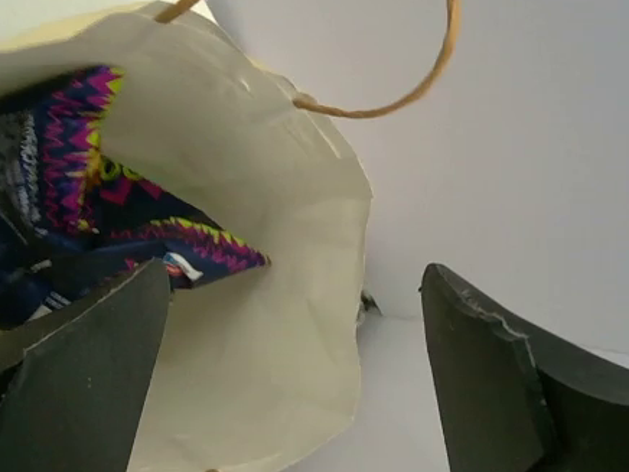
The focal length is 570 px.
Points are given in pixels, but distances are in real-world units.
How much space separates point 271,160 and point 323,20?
206 millimetres

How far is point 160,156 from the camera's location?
343 millimetres

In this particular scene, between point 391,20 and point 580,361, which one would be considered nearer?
point 580,361

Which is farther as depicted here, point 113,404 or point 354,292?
point 354,292

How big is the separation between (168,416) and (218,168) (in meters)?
0.142

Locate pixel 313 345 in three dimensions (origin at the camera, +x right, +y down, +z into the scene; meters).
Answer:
(0.000, 0.056, 0.293)

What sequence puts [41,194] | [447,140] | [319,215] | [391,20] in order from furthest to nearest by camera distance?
[447,140] → [391,20] → [319,215] → [41,194]

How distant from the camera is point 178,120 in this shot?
0.309m

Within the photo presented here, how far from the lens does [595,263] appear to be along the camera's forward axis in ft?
1.485

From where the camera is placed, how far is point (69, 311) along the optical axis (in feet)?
0.349

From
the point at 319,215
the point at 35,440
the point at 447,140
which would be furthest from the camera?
the point at 447,140

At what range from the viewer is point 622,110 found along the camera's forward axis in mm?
359

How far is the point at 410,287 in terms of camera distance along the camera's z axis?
634 mm

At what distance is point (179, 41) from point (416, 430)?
16.65 inches

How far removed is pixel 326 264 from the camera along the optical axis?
30.8 cm

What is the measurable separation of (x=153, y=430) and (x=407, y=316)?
17.22 inches

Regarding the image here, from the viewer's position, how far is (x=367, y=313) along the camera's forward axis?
707 mm

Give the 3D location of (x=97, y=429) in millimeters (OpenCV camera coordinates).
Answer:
(-39, 35, 104)

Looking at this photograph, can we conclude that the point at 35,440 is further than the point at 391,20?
No

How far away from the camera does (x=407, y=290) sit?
2.106ft

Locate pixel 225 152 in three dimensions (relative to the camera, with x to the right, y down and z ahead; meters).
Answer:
(-0.051, -0.048, 0.324)

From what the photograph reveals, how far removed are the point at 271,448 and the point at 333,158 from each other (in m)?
0.145

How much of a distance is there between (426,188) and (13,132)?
35.5cm
